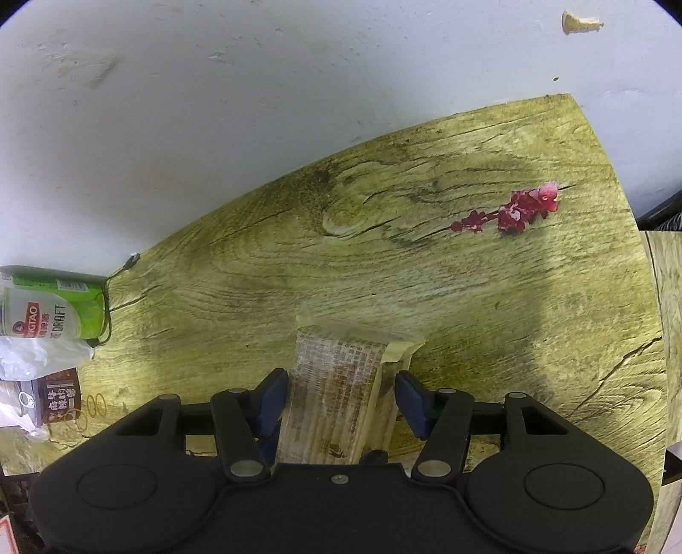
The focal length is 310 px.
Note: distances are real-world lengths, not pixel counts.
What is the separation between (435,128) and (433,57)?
0.184ft

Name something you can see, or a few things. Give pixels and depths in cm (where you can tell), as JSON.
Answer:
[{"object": "brown cup", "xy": [56, 401]}, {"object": "green can", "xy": [51, 307]}, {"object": "packet", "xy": [337, 371], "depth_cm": 13.6}, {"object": "white plastic bag", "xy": [39, 354]}, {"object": "white wall", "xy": [299, 107], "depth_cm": 14.6}]

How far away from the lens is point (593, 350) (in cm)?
13.2

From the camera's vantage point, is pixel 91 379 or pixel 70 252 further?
pixel 91 379

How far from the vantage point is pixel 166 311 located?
0.802 feet

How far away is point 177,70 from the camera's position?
9.8 cm

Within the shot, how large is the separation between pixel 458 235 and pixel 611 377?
0.122 metres

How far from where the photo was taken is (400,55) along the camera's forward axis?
0.118 meters

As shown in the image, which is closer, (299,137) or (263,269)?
(299,137)

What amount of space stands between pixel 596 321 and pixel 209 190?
0.259 metres

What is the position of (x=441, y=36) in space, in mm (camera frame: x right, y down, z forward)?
(46, -122, 106)

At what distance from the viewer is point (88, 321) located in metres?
0.261

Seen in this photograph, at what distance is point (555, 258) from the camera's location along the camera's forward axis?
0.474 feet

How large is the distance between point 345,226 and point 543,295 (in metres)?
0.122

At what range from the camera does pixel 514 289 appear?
0.153 meters

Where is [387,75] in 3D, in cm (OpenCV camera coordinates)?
(2.3, -11.3, 13.1)

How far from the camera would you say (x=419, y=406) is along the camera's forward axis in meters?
0.098

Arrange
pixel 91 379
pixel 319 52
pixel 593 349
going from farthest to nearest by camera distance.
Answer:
pixel 91 379, pixel 593 349, pixel 319 52
